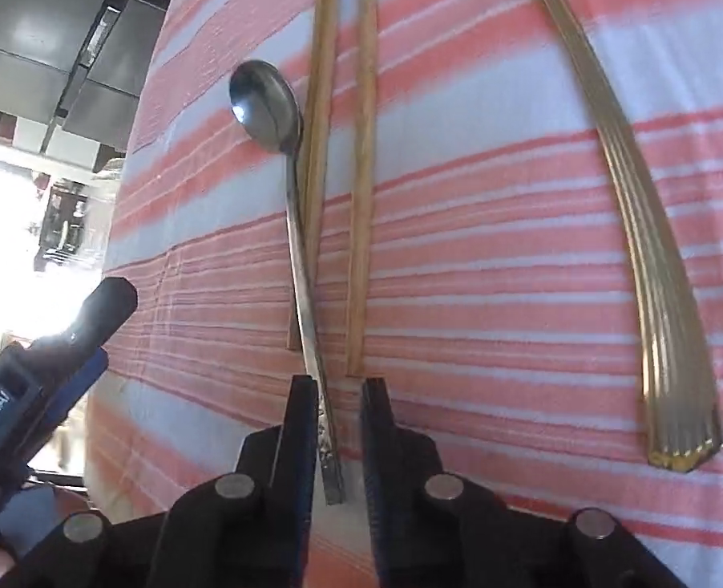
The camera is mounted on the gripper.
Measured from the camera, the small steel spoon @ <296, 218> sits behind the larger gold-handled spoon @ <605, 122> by eight centimetres.
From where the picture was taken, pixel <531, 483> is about ten centimetres away.
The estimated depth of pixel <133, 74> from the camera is one hundred seven centimetres.
